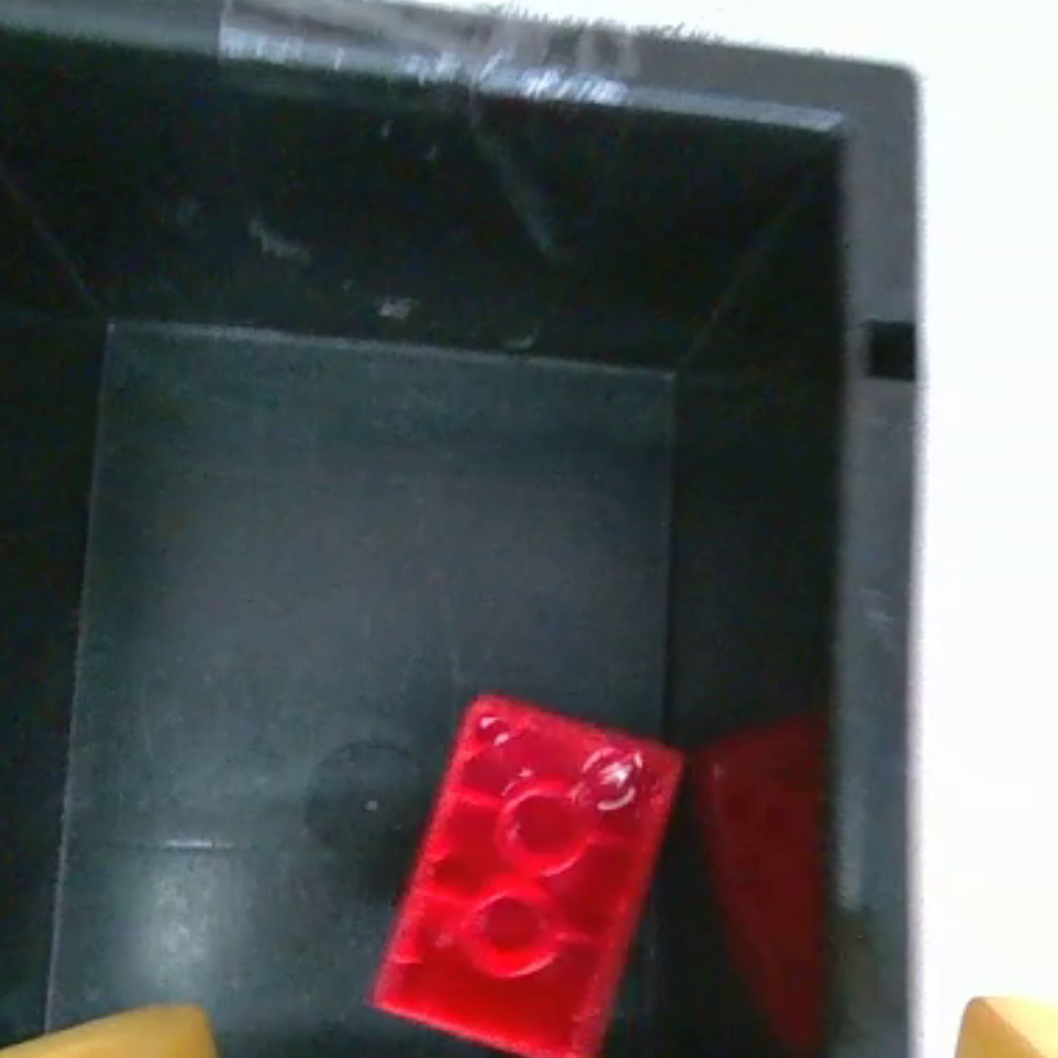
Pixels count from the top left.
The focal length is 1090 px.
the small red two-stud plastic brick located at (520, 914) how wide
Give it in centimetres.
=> 3.2
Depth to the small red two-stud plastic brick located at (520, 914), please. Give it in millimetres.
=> 154
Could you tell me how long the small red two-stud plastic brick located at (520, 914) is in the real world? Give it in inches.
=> 1.8
